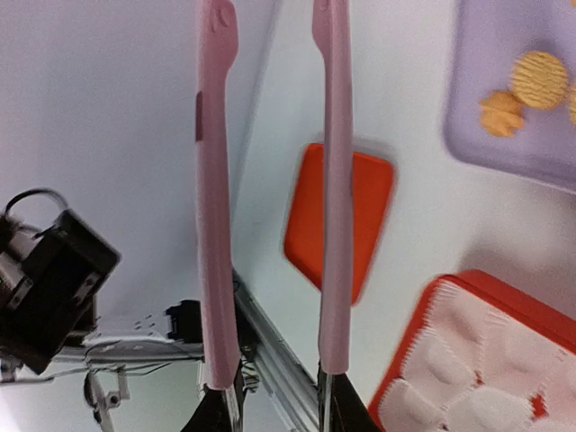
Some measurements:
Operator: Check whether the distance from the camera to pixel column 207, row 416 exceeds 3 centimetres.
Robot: yes
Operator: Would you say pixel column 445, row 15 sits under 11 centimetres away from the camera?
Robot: no
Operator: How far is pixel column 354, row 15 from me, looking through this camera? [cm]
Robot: 37
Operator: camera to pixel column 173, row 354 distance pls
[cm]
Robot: 80
